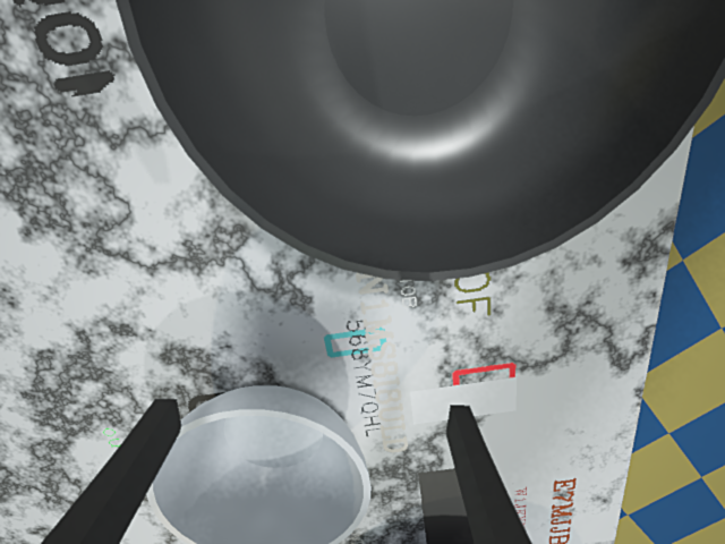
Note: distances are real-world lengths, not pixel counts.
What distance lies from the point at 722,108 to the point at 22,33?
24.8 centimetres

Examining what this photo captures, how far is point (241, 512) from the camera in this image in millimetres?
196

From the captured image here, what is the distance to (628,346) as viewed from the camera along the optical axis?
7.45 inches

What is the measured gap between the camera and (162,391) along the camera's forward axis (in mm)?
190

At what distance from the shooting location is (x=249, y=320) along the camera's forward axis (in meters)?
0.176

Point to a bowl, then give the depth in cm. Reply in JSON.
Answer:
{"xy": [262, 472], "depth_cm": 20.6}

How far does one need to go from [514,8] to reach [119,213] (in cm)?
16.1

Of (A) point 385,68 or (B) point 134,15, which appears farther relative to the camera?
(A) point 385,68

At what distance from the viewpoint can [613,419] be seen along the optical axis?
208 mm

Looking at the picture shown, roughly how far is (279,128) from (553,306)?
0.140 m

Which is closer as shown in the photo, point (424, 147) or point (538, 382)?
point (424, 147)

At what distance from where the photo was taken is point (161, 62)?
0.100 m

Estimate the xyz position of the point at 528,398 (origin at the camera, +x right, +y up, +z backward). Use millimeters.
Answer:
(85, -64, -200)

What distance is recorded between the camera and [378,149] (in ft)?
0.468

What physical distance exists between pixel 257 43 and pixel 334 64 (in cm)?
2.5

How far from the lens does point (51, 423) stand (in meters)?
0.195

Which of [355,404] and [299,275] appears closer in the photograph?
[299,275]

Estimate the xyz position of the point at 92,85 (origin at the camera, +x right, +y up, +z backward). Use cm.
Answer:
(-9.4, 6.5, -13.6)
